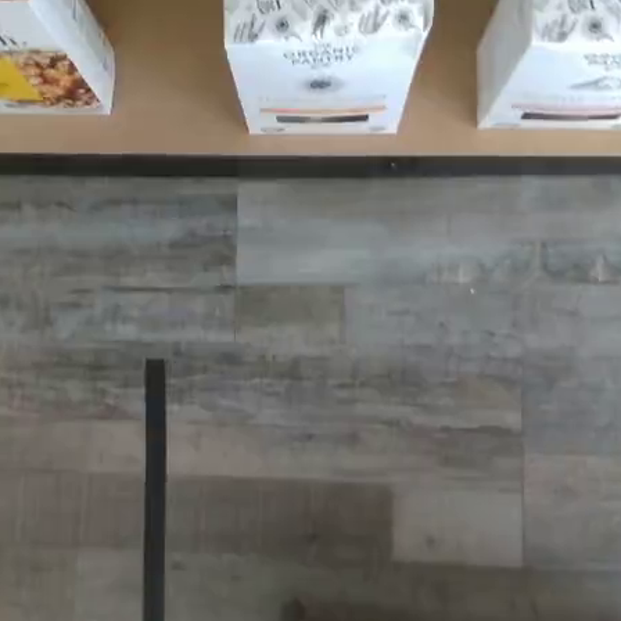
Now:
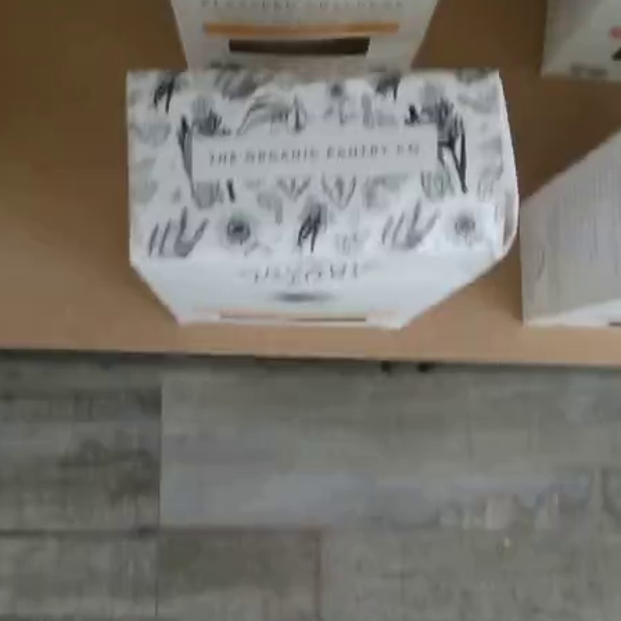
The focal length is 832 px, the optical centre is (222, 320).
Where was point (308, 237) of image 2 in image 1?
[320, 27]
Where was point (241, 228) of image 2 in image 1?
[284, 23]
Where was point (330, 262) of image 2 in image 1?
[333, 46]
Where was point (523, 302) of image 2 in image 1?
[477, 113]
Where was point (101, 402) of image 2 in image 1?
[197, 204]
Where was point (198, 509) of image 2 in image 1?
[262, 273]
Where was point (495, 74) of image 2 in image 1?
out of view
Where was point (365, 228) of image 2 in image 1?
[350, 21]
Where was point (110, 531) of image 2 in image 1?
[203, 288]
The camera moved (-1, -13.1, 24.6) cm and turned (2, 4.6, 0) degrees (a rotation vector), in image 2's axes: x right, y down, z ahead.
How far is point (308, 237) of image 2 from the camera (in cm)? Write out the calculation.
Match in image 1: (320, 27)
Lens distortion: small
With the camera's turn undone = (320, 27) rotated by (-2, -4.6, 0) degrees = (252, 61)
Disparity in y = 61 - 237 = -176 px
Pixels from centre = 61 - 320 = -259 px
Depth = (focal length * move down - pixels from centre * move ahead) / disparity = (832 * (-13.1) - (-259) * 24.6) / (-176) = (-10899.2 - (-6371.4)) / (-176) = -4527.8 / (-176) = 25.7 cm
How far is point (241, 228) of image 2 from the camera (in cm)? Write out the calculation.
Match in image 1: (284, 23)
Lens distortion: small
With the camera's turn undone = (284, 23) rotated by (-2, -4.6, 0) degrees = (217, 56)
Disparity in y = 56 - 228 = -172 px
Pixels from centre = 56 - 320 = -264 px
Depth = (focal length * move down - pixels from centre * move ahead) / disparity = (832 * (-13.1) - (-264) * 24.6) / (-172) = (-10899.2 - (-6494.4)) / (-172) = -4404.8 / (-172) = 25.6 cm
